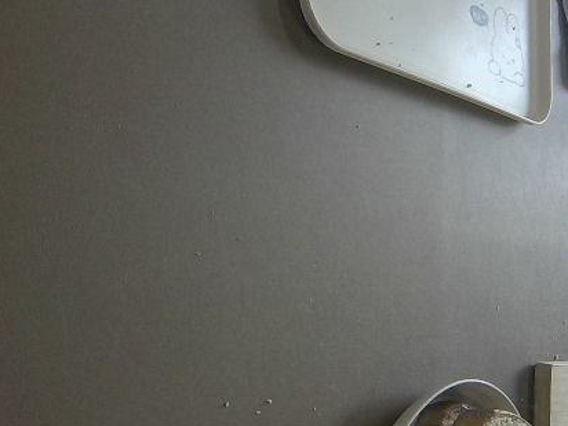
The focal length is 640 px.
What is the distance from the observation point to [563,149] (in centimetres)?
60.1

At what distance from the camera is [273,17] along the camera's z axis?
0.365 meters

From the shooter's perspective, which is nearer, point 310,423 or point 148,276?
point 148,276

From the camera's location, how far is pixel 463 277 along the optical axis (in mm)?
479

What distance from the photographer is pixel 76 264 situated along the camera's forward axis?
0.286 meters

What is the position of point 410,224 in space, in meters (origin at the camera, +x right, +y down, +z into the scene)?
(0.087, 0.008, 0.439)

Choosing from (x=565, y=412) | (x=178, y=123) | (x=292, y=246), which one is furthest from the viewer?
(x=565, y=412)

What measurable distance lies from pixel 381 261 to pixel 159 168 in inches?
6.69

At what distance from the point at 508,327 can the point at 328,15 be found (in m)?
0.295

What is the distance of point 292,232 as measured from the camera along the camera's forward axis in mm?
368

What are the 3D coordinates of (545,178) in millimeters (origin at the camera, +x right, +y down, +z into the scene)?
(241, -32, 574)

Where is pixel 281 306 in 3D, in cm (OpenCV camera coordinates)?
(-0.1, 5.2, 36.0)

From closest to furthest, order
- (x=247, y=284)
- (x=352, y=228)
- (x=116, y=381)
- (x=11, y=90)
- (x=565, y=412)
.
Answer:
(x=11, y=90) → (x=116, y=381) → (x=247, y=284) → (x=352, y=228) → (x=565, y=412)

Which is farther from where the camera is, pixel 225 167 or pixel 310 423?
pixel 310 423

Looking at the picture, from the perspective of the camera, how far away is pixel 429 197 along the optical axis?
17.91 inches

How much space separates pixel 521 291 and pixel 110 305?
1.208ft

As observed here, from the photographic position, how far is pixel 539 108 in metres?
0.559

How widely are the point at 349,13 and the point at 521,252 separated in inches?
10.48

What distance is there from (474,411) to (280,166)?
0.689 ft

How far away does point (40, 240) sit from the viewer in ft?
0.906

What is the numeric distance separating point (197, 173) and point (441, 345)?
23.4 centimetres

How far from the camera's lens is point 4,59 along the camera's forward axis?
26.9 cm

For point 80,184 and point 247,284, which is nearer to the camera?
point 80,184
